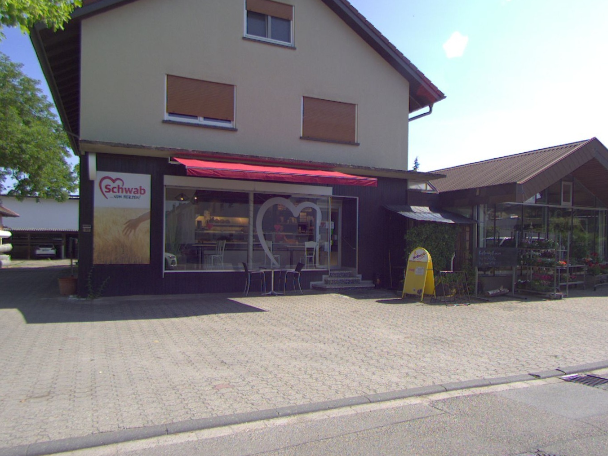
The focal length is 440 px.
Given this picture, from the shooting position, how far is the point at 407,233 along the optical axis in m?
13.2

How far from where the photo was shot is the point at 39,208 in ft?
153

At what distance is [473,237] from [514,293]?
6.86ft

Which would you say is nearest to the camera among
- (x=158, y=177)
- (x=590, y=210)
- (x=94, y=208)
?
(x=94, y=208)

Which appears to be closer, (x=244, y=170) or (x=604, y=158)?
(x=244, y=170)

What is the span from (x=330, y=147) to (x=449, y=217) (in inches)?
166

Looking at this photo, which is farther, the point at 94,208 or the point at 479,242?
the point at 479,242

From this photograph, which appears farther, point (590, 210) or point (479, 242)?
point (590, 210)

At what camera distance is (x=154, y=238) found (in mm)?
11640

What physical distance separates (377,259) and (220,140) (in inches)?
244

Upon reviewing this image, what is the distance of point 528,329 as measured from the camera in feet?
26.9

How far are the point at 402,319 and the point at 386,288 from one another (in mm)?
4571

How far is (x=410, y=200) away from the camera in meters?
15.1

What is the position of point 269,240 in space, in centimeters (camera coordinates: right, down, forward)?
(-123, 44, 1575)

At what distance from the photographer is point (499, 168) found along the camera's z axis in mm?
15112

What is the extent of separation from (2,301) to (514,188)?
13720mm

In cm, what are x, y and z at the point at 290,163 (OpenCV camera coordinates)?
(-41, -177, 1277)

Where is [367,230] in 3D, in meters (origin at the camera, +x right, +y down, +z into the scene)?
(2.05, 0.08, 14.39)

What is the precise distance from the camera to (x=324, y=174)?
10.5 m

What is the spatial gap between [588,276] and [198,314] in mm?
14417

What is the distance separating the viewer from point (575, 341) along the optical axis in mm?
7454

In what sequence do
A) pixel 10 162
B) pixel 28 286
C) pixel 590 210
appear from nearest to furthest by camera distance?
pixel 28 286
pixel 590 210
pixel 10 162

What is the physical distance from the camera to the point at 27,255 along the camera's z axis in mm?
41887
